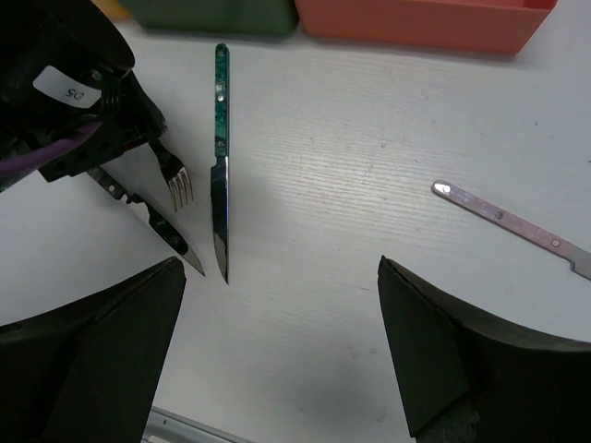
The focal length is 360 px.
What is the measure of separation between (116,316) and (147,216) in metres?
0.28

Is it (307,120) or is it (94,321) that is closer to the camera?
(94,321)

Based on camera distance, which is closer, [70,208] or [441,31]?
[441,31]

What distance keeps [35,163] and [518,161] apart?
0.34 meters

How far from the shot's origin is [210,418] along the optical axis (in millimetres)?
326

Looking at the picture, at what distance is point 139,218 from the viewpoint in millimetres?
360

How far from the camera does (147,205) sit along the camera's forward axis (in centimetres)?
35.9

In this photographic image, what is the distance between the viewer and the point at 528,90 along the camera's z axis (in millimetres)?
303

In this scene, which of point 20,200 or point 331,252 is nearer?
point 331,252

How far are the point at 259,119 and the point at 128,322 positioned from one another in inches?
10.98

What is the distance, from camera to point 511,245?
0.961 feet

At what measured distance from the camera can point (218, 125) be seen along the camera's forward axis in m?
0.35

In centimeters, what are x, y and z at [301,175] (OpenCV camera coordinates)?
(0.5, -4.7, 33.3)

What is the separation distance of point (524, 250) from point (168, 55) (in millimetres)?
384

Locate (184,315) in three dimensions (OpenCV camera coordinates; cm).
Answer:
(-10.6, 8.3, 34.1)

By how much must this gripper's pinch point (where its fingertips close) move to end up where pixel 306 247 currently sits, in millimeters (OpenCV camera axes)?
(16, 2, 176)

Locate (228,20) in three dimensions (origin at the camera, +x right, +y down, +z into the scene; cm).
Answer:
(-6.4, -19.6, 34.0)

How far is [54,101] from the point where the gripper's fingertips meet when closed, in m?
0.13

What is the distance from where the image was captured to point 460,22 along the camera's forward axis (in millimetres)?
284

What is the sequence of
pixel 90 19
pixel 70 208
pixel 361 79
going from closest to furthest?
pixel 90 19 → pixel 361 79 → pixel 70 208

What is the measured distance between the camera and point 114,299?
0.10 metres

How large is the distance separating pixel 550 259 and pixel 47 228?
479mm

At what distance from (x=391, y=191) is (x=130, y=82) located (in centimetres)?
22.4

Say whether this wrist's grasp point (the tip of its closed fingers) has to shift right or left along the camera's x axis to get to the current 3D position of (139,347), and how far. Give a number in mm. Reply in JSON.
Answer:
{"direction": "left", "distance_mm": 41}

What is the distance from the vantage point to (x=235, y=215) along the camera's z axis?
13.45 inches

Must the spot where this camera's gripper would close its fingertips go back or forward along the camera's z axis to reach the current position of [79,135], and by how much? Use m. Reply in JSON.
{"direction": "forward", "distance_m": 0.043}

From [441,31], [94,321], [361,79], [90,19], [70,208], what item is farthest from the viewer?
[70,208]
